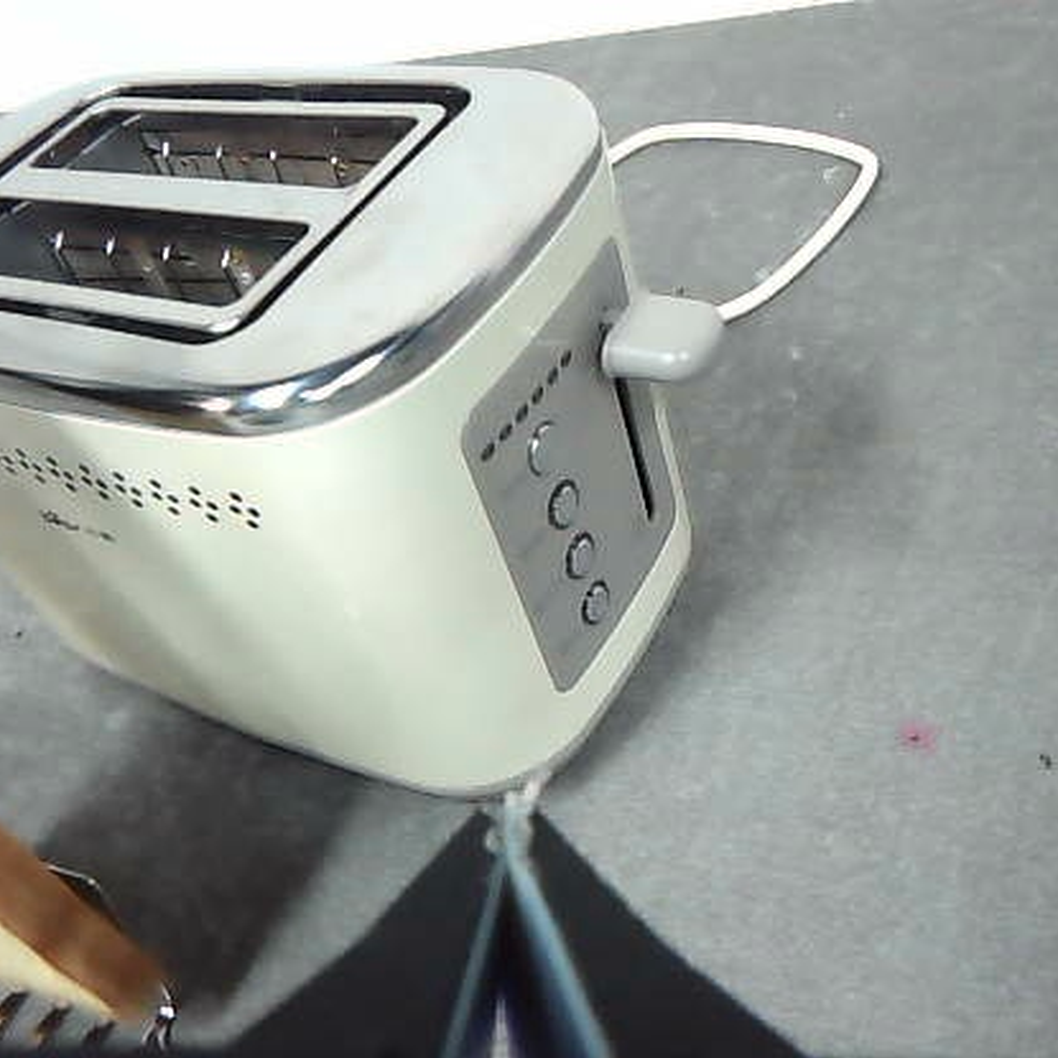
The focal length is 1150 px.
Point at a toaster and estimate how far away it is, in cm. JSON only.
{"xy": [279, 368], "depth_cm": 25.4}
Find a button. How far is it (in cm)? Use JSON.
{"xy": [567, 498], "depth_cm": 31.5}
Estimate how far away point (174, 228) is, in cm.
31.9
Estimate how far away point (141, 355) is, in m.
0.270
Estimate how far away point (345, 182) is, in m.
0.338
